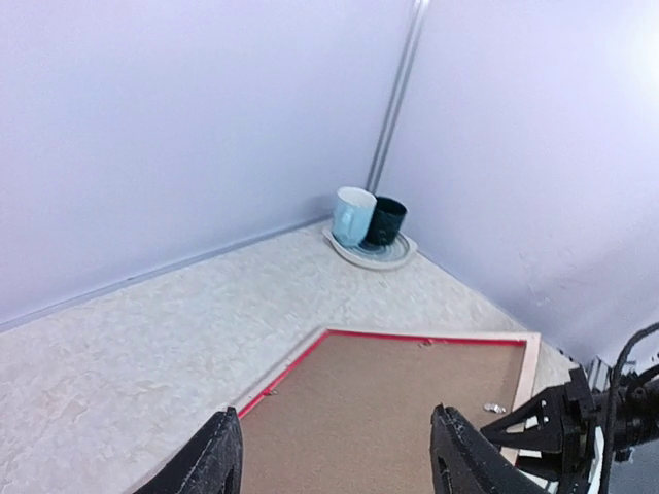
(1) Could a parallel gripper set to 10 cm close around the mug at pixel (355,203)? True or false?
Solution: true
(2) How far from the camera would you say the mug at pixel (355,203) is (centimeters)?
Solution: 76.3 cm
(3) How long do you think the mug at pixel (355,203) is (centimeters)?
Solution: 12.6 cm
